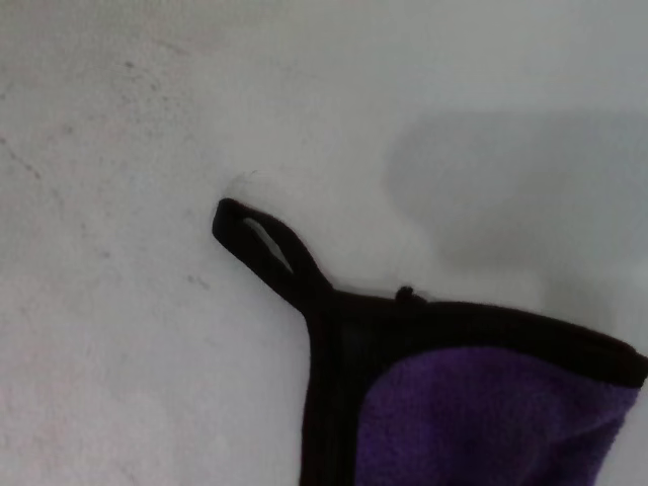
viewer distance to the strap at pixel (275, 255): 20.9 cm
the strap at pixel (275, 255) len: 4.7 cm
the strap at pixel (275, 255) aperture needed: 2.0 cm
